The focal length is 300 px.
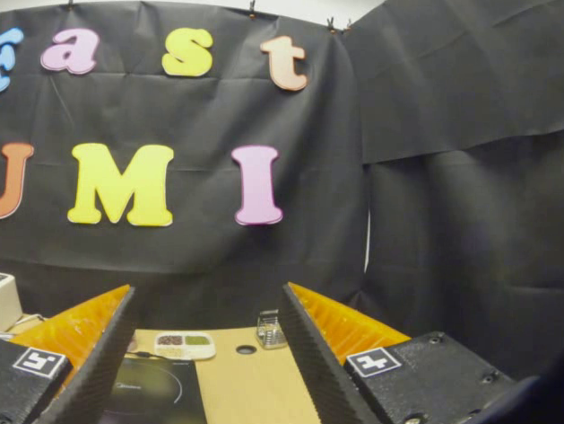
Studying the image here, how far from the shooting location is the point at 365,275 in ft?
3.640

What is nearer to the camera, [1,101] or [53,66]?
[1,101]

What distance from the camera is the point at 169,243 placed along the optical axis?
0.897m

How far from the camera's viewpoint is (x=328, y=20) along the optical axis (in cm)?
127.3

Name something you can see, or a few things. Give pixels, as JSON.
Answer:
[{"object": "induction cooktop", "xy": [153, 410]}]

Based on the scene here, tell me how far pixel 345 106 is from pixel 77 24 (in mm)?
1255

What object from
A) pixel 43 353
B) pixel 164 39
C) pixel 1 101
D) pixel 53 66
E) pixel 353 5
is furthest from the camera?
pixel 353 5

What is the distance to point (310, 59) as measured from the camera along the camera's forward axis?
3.724 ft

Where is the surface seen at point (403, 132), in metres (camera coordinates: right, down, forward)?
(0.458, -0.300, 0.946)

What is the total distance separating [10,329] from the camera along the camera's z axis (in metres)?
0.485

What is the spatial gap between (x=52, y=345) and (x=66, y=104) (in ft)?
3.606

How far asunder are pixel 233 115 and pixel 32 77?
0.841 m

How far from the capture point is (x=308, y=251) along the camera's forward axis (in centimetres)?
106.1

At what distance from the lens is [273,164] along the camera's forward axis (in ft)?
3.345

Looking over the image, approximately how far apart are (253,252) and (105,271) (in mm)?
515

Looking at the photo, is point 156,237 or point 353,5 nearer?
point 156,237

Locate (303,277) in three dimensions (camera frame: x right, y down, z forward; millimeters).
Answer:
(89, 274, 1052)

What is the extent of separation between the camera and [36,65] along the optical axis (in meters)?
0.663
